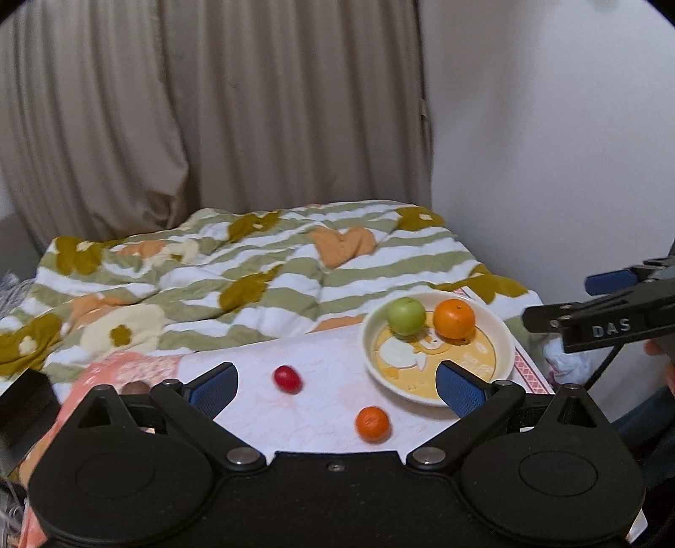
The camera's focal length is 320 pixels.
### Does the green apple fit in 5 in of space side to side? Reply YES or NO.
YES

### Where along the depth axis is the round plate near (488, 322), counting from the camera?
16.0 in

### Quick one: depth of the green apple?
15.8 in

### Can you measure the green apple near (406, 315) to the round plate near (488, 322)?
4.9 in

